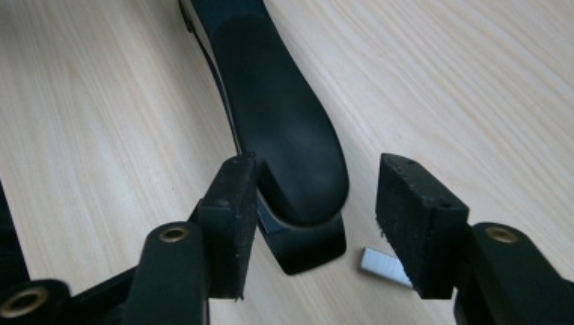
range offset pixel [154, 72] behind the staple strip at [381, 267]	6 cm.
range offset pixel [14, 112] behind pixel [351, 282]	4 cm.
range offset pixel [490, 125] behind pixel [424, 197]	14 cm.
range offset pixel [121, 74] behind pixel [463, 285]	17 cm.
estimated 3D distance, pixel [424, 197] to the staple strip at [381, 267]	12 cm.
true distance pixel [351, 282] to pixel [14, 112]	26 cm.
